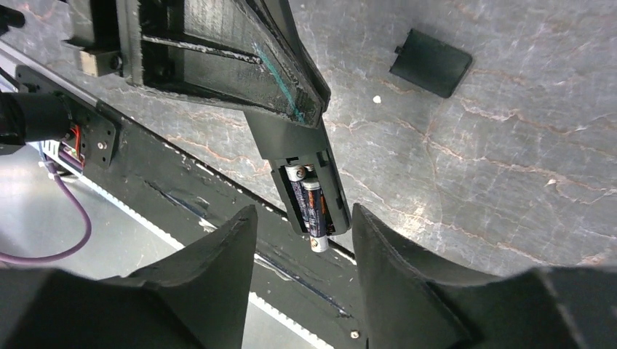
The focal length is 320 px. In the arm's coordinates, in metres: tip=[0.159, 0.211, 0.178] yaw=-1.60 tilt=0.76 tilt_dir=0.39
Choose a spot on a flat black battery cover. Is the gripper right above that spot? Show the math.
Flat black battery cover: pixel (430, 61)
Going straight down, the gripper lands at: (321, 198)
Gap right in the image ≈ 0.049 m
Gap up in the image ≈ 0.087 m
Image right, in the arm's axes = (cos(yaw), sin(yaw)) = (cos(-1.60), sin(-1.60)) = (-0.029, -1.000)
Image up, in the arm's axes = (-sin(yaw), cos(yaw)) = (1.000, -0.029)
Move = gap right × image right + gap up × image up = 0.049 × (-0.029, -1.000) + 0.087 × (1.000, -0.029) = (0.086, -0.052) m
Target = tip + move = (0.159, 0.211) + (0.086, -0.052) = (0.245, 0.159) m
Distance to move = √(0.086² + (-0.052)²) = 0.100 m
Lined up (within 0.02 m)? 0.100 ≥ 0.02, so no
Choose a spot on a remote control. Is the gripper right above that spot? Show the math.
Remote control: pixel (285, 142)
Going straight down, the gripper lands at: (321, 198)
Gap right in the image ≈ -0.015 m
Gap up in the image ≈ 0.032 m
Image right, in the arm's axes = (cos(yaw), sin(yaw)) = (cos(-1.60), sin(-1.60)) = (-0.029, -1.000)
Image up, in the arm's axes = (-sin(yaw), cos(yaw)) = (1.000, -0.029)
Move = gap right × image right + gap up × image up = -0.015 × (-0.029, -1.000) + 0.032 × (1.000, -0.029) = (0.032, 0.014) m
Target = tip + move = (0.159, 0.211) + (0.032, 0.014) = (0.191, 0.225) m
Distance to move = √(0.032² + 0.014²) = 0.035 m
Lined up (within 0.02 m)? 0.035 ≥ 0.02, so no
